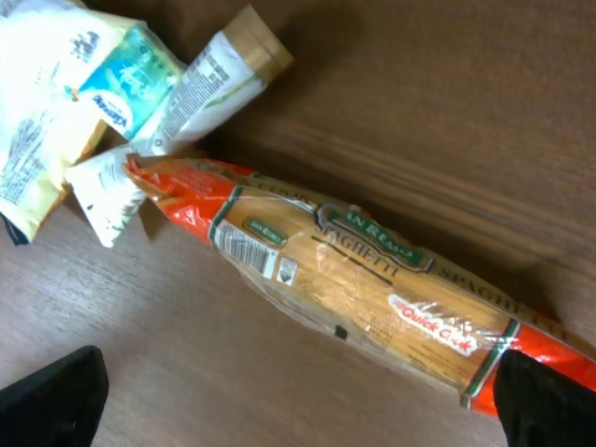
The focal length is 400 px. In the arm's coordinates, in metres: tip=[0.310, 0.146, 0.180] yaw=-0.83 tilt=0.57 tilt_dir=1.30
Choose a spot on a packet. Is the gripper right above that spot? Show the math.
Packet: at (368, 287)
Where the gripper would land: (378, 296)
Gap right in the image ≈ -0.006 m
Gap up in the image ≈ 0.004 m
Image right, in the arm's axes = (cos(yaw), sin(yaw)) = (cos(-0.83), sin(-0.83)) = (0.675, -0.738)
Image up, in the arm's axes = (-sin(yaw), cos(yaw)) = (0.738, 0.675)
Move = gap right × image right + gap up × image up = -0.006 × (0.675, -0.738) + 0.004 × (0.738, 0.675) = (-0.001, 0.007) m
Goal = tip + move = (0.310, 0.146) + (-0.001, 0.007) = (0.309, 0.153) m
Length of the move = √((-0.001)² + 0.007²) = 0.007 m
Lined up (within 0.02 m)? 0.007 < 0.02, so yes
